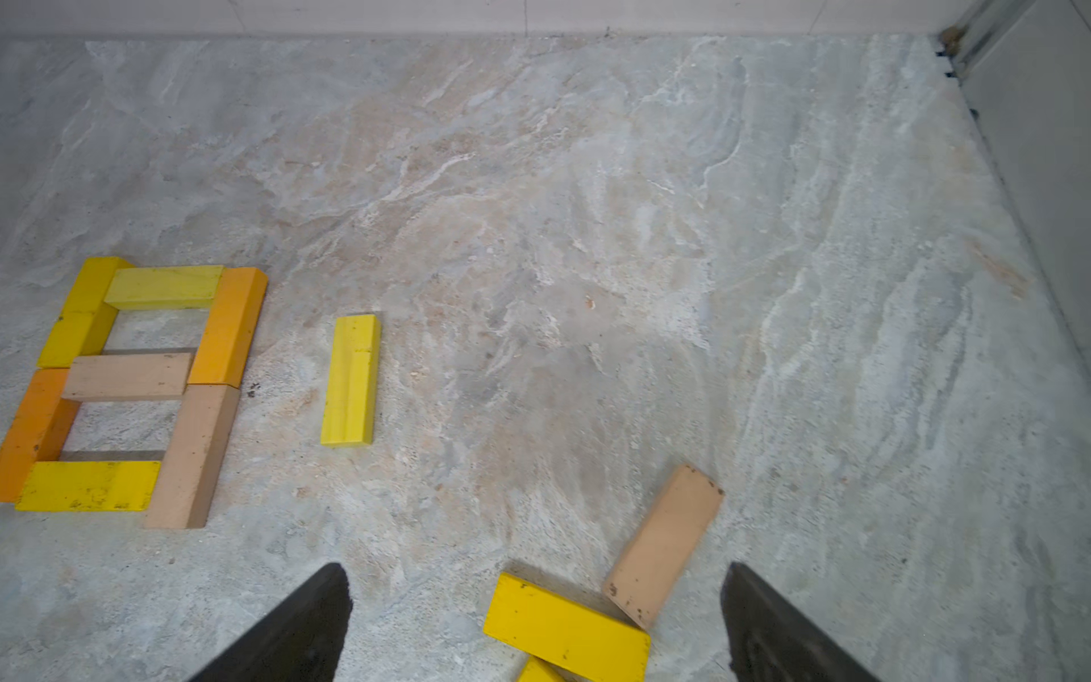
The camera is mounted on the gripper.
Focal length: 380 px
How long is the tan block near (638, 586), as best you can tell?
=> roughly 89mm
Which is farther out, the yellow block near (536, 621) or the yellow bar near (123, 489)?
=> the yellow bar
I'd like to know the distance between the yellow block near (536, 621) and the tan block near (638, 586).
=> roughly 62mm
